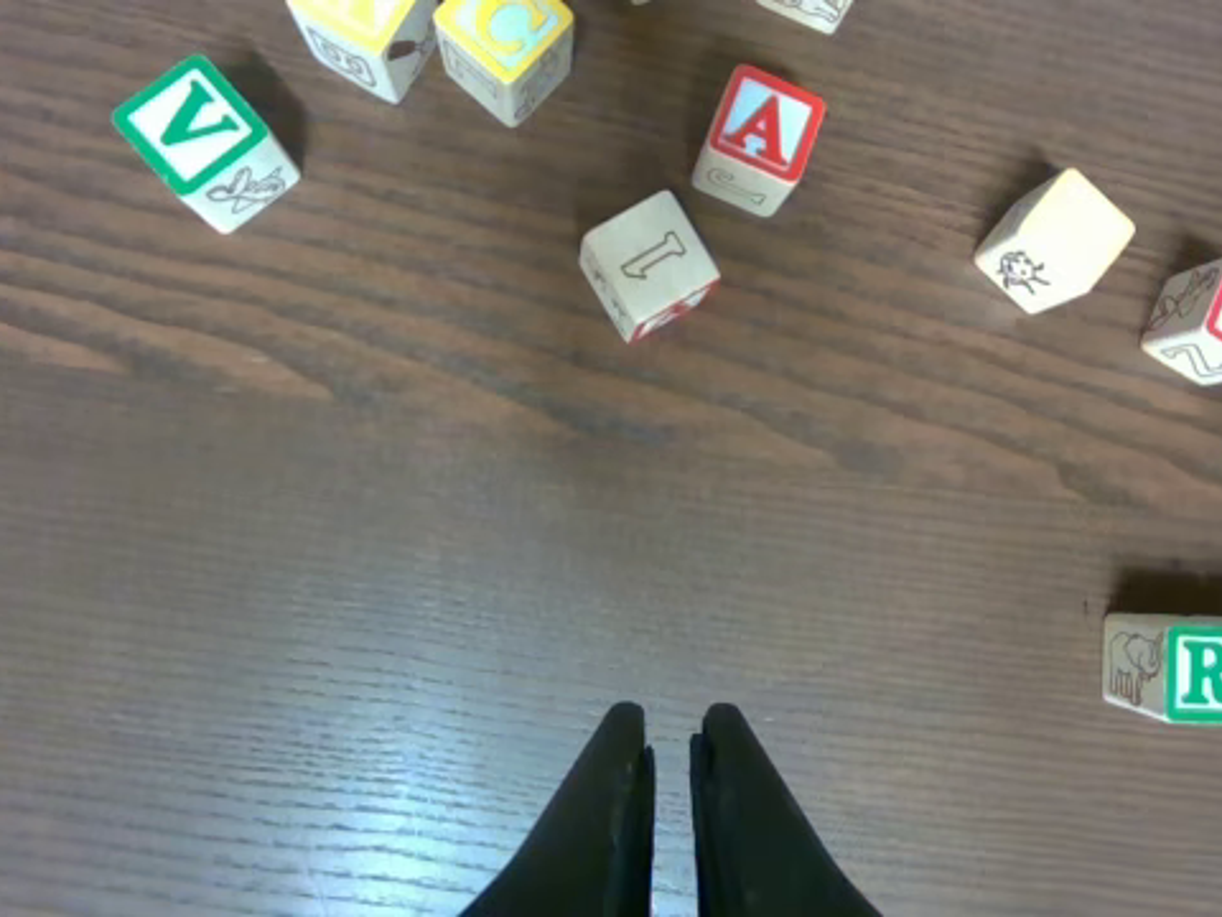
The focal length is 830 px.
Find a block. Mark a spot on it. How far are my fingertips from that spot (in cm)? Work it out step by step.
Where the fingertips would meet: at (658, 752), depth ≈ 9.5 cm
Block: at (187, 123), depth ≈ 22.0 cm
Ahead = object depth - fingertip depth = 22.0 - 9.5 = 12.5 cm
Right of the fingertips ≈ -12.8 cm
Down from the fingertips ≈ -12.4 cm
Total distance = √(ahead² + right² + down²) = √(12.5² + (-12.8)² + (-12.4)²) = 21.8 cm
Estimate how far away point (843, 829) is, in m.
0.266
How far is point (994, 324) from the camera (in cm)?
28.3
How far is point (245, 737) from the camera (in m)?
0.242
